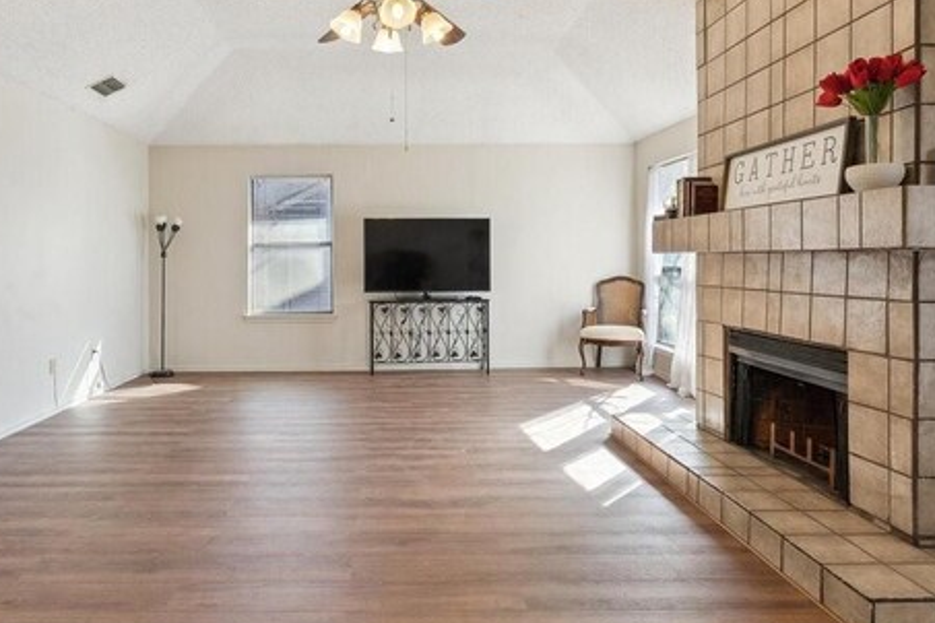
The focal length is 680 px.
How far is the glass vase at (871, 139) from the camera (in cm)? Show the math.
Edges: (870, 114), (870, 163)
Real size ~ 17.2 cm
Apparent size = 163 - 114 = 49 px
Depth = focal length * real size / apparent size = 680 * 17.2 / 49 = 238.7 cm
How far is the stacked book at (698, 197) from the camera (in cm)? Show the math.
Edges: (676, 197), (719, 197)
Real size ~ 23.0 cm
Apparent size = 719 - 676 = 43 px
Depth = focal length * real size / apparent size = 680 * 23.0 / 43 = 363.7 cm
